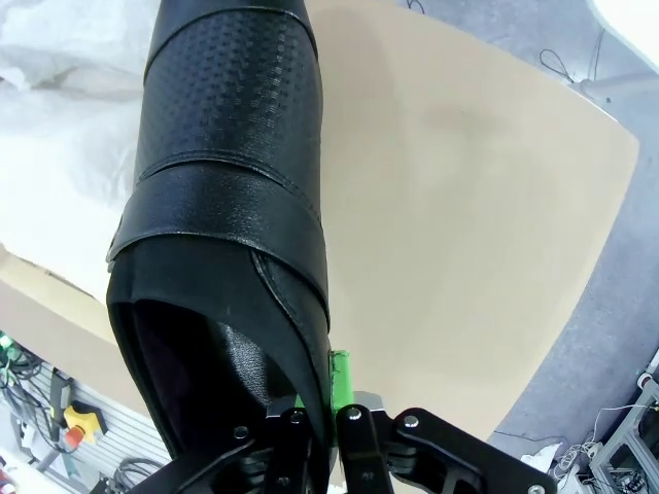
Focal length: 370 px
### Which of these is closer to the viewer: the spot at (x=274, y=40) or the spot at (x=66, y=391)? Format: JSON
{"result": "spot at (x=274, y=40)"}

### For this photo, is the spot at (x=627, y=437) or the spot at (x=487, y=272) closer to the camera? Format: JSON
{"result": "spot at (x=487, y=272)"}

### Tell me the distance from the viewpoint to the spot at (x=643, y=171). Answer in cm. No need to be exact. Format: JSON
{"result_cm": 106}

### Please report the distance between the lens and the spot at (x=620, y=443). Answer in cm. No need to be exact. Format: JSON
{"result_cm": 127}

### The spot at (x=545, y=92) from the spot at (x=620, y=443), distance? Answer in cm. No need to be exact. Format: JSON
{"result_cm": 188}

